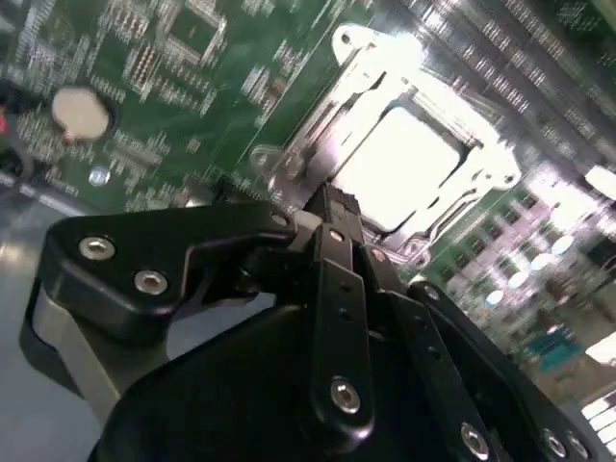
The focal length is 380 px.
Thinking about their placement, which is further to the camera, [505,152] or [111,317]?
[505,152]

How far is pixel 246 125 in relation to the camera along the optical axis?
15.5cm

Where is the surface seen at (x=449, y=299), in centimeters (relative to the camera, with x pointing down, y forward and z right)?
(2.3, 12.3, 4.6)

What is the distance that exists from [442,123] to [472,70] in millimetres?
22

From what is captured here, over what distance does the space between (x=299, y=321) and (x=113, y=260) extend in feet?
0.135

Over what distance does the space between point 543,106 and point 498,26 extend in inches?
1.56

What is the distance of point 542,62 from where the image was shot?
144 mm

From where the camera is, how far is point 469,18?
0.443 ft

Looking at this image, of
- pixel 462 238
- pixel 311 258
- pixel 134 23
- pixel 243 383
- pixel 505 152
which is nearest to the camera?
pixel 243 383

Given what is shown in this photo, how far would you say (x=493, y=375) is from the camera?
0.314 ft

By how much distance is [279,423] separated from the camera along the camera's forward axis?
0.063m

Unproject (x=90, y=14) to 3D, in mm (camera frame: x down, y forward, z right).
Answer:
(-75, 132, -76)

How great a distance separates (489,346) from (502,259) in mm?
103

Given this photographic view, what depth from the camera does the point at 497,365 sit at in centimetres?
9.9

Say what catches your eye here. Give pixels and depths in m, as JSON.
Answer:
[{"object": "motherboard", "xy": [174, 87], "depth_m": 0.146}]

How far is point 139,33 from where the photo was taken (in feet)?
0.445

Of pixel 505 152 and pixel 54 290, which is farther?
pixel 505 152

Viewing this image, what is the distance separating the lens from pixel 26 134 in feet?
0.501
